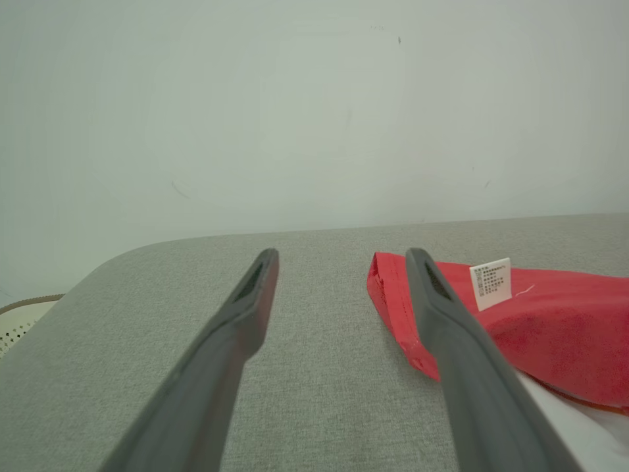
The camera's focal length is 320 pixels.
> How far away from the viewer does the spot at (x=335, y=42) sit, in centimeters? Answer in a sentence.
The spot at (x=335, y=42) sits 46.3 centimeters from the camera.
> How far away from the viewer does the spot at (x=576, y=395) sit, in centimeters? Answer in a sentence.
The spot at (x=576, y=395) sits 16.8 centimeters from the camera.
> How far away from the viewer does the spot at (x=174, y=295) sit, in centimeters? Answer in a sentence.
The spot at (x=174, y=295) sits 32.2 centimeters from the camera.
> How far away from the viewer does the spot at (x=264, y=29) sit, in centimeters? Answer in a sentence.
The spot at (x=264, y=29) sits 45.7 centimeters from the camera.
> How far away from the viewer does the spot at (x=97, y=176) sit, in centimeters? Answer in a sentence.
The spot at (x=97, y=176) sits 55.3 centimeters from the camera.
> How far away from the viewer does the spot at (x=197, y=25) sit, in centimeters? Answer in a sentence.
The spot at (x=197, y=25) sits 45.6 centimeters from the camera.
